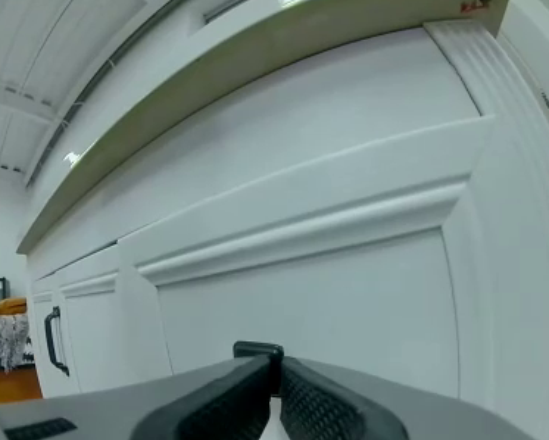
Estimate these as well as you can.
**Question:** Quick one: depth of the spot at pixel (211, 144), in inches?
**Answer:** It's roughly 6.9in from the lens.

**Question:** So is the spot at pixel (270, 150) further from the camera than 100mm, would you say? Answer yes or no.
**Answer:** yes

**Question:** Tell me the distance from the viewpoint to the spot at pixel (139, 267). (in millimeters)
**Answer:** Close to 185mm.

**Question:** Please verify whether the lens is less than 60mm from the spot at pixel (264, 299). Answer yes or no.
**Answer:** no

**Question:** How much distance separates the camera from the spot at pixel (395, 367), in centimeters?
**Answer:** Roughly 9.7cm from the viewpoint.

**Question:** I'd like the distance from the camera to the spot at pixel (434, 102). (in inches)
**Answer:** Approximately 4.4in.

